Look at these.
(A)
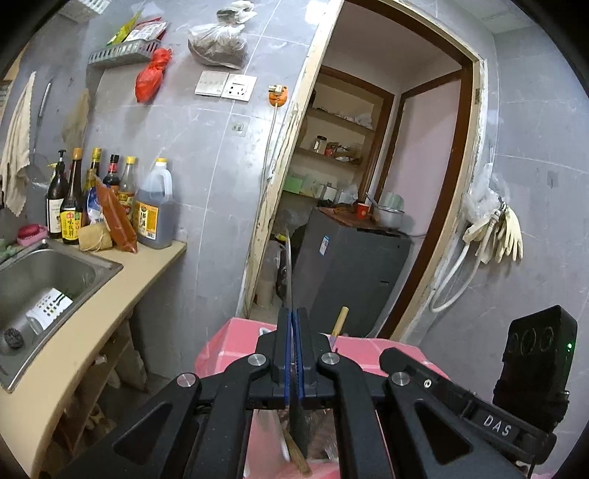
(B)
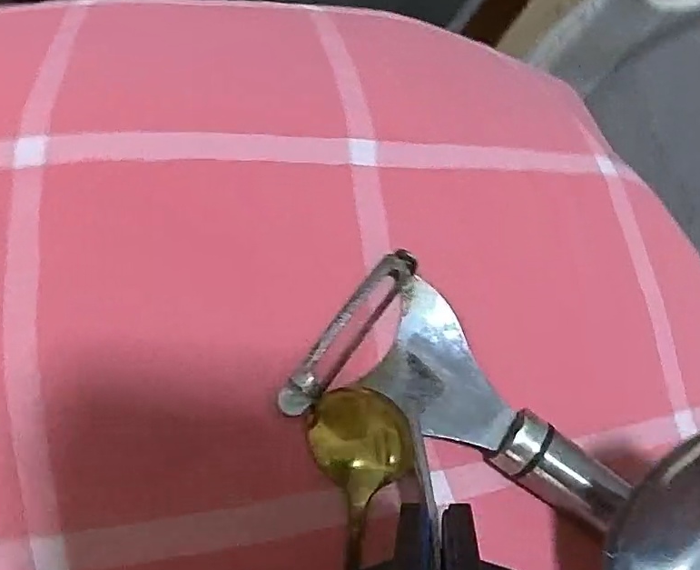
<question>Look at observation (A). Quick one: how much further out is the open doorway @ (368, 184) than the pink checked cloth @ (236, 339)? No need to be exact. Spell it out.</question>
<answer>One hundred forty-four centimetres</answer>
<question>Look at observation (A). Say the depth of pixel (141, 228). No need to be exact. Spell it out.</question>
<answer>Fifty-four centimetres</answer>
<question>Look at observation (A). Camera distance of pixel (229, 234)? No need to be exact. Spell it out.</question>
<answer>Sixty-seven centimetres</answer>
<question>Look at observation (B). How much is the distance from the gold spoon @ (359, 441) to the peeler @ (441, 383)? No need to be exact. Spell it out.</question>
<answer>Three centimetres</answer>
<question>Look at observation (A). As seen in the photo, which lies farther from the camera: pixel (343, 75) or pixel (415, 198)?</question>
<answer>Pixel (343, 75)</answer>
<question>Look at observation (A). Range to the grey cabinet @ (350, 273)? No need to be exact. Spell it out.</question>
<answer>One hundred sixteen centimetres</answer>
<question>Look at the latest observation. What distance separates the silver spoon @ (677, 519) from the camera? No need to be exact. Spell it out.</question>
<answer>Eleven centimetres</answer>
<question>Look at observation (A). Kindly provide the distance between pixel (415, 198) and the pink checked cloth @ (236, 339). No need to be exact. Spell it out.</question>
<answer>One hundred thirty-three centimetres</answer>
